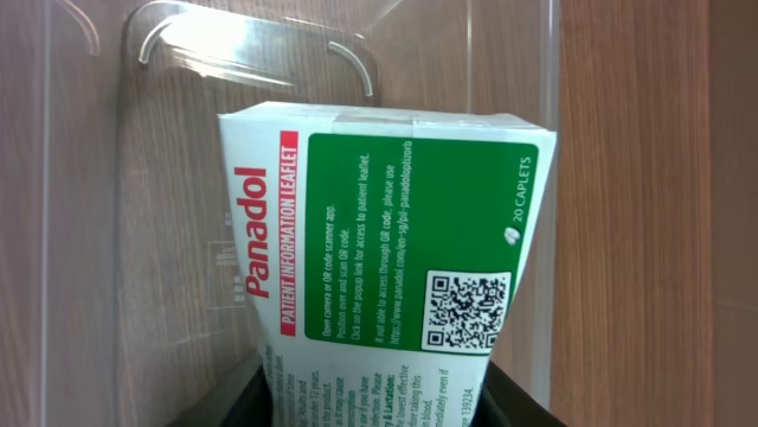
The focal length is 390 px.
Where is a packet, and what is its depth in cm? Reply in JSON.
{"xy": [385, 197], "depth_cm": 5.8}
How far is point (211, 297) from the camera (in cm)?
16.5
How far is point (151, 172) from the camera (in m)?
0.154
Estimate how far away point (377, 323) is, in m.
0.063
